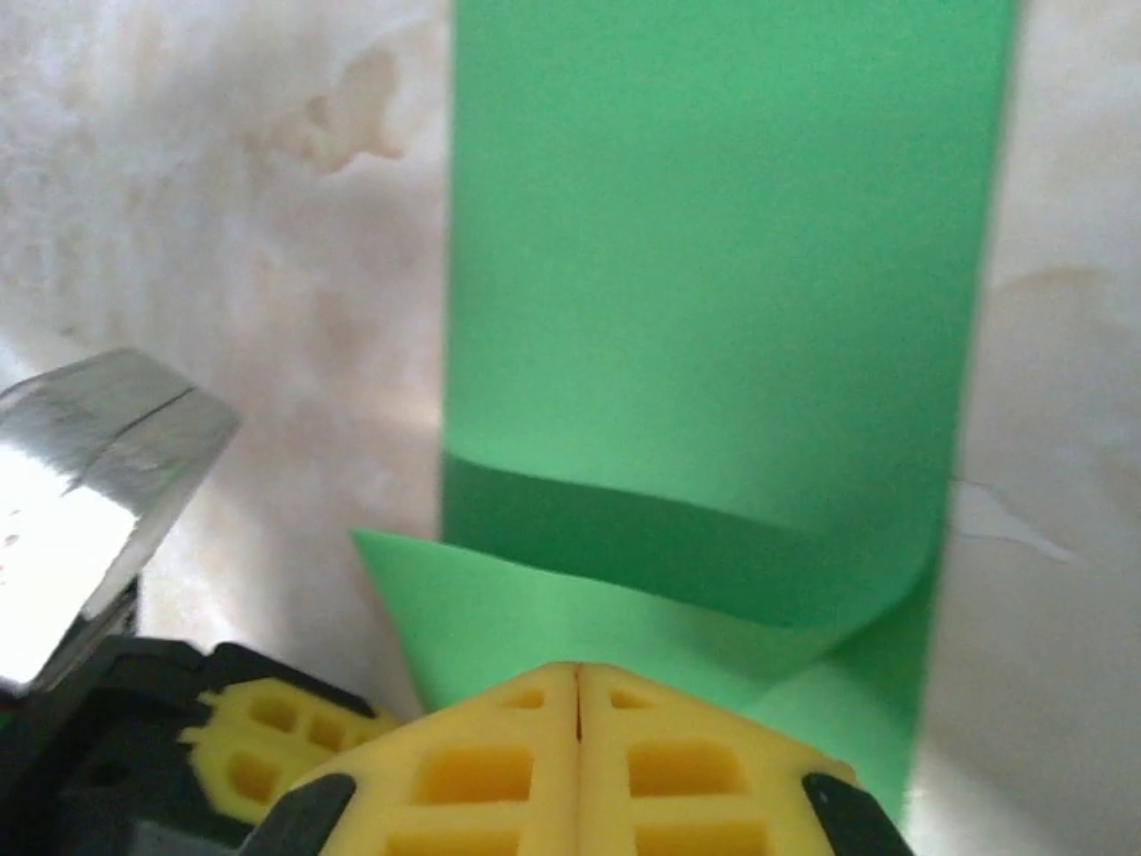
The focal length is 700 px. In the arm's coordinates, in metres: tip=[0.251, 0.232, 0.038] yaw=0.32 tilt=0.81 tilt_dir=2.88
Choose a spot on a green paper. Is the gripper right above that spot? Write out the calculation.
Green paper: at (719, 200)
Where the gripper would land: (695, 642)
Offset right in the image ≈ 0.006 m
Offset up in the image ≈ 0.071 m
Image right, in the arm's axes = (cos(yaw), sin(yaw)) = (cos(0.32), sin(0.32)) = (0.949, 0.315)
Image up, in the arm's axes = (-sin(yaw), cos(yaw)) = (-0.315, 0.949)
Move = offset right × image right + offset up × image up = 0.006 × (0.949, 0.315) + 0.071 × (-0.315, 0.949) = (-0.017, 0.069) m
Target = tip + move = (0.251, 0.232) + (-0.017, 0.069) = (0.234, 0.301) m
Length of the move = √((-0.017)² + 0.069²) = 0.071 m
Lined up (within 0.02 m)? 0.071 ≥ 0.02, so no
